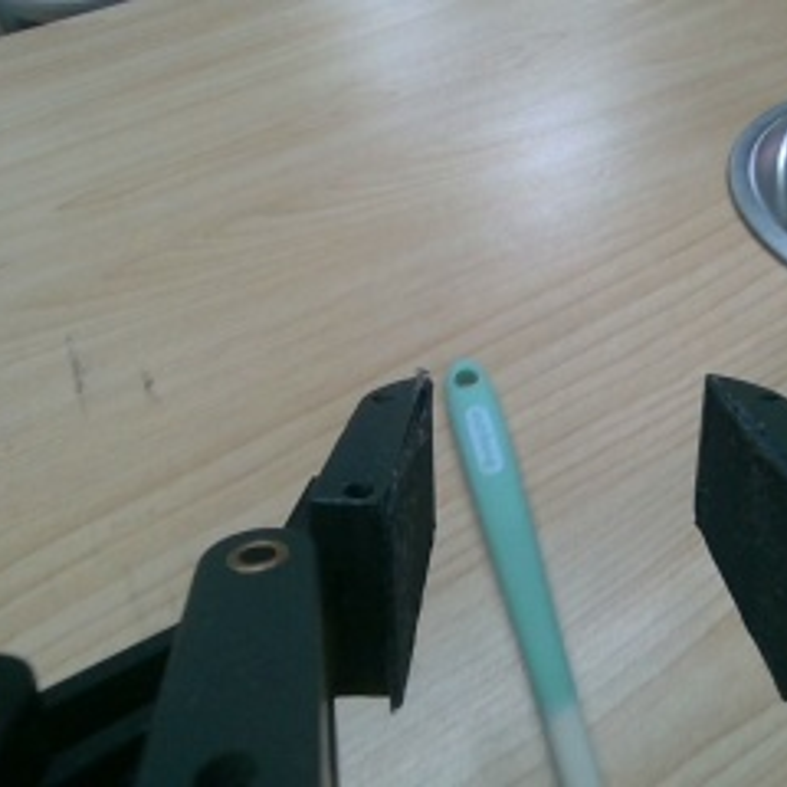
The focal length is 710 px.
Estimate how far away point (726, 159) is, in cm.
29.1
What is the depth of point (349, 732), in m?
0.166
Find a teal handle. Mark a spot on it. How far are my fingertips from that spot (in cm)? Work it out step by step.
Where the fingertips would meet: pixel (560, 434), depth ~ 11.2 cm
Teal handle: pixel (503, 493), depth ~ 19.5 cm
Forward = object depth - fingertip depth = 19.5 - 11.2 = 8.3 cm
Right of the fingertips ~ -0.8 cm
Down from the fingertips ~ 2.1 cm
Distance = sqrt(forward**2 + right**2 + down**2) = sqrt(8.3**2 + (-0.8)**2 + 2.1**2) = 8.6 cm
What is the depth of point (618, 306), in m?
0.244
